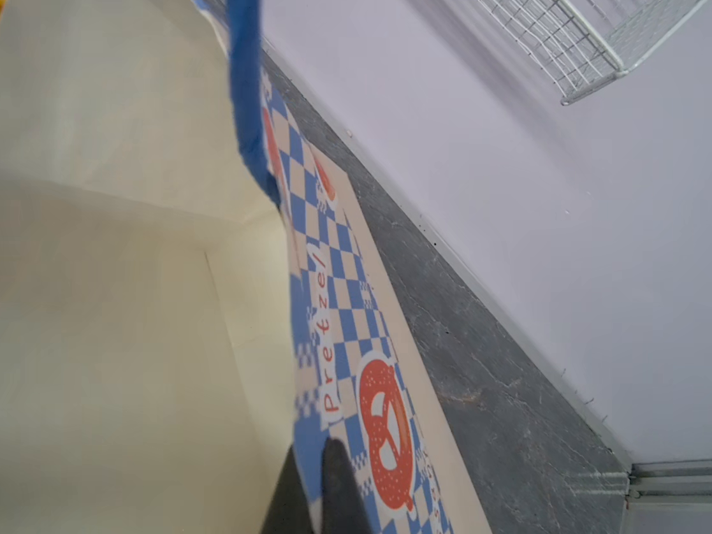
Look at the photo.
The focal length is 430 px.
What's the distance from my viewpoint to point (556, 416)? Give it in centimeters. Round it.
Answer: 56 cm
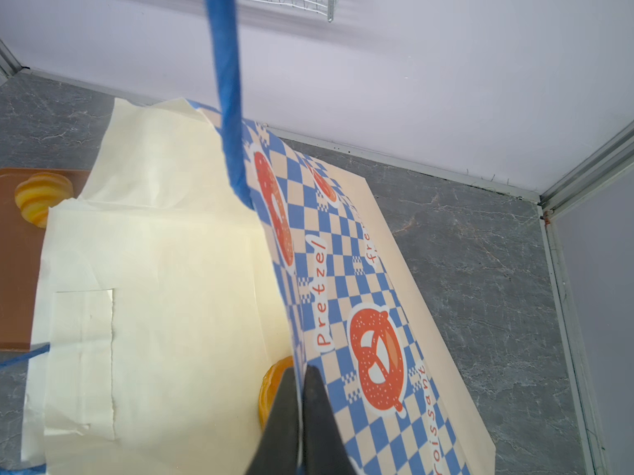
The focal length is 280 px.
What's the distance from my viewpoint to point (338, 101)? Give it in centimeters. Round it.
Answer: 50 cm
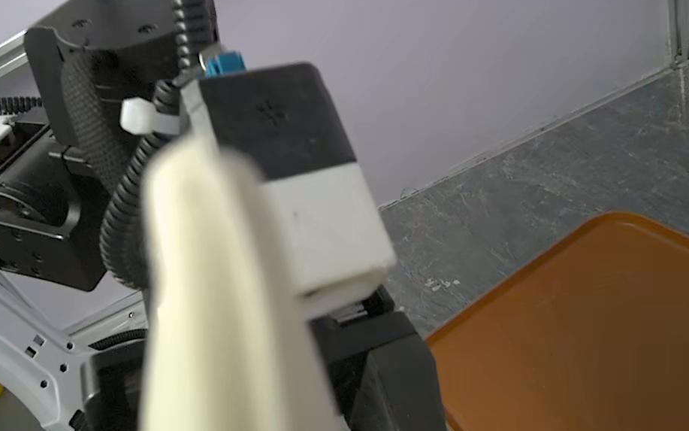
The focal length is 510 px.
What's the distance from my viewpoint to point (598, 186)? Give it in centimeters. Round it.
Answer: 61 cm
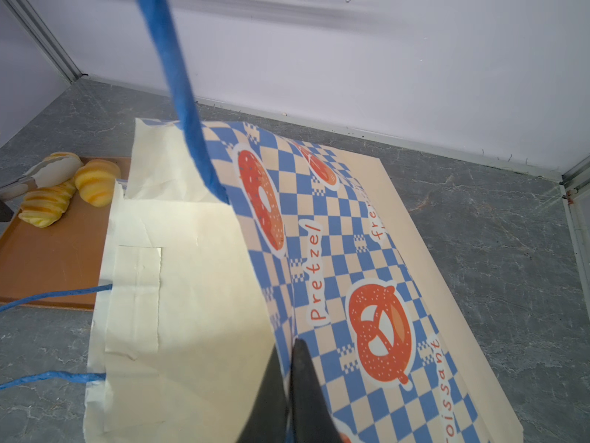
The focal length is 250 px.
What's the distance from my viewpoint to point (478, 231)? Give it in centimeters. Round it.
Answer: 41 cm
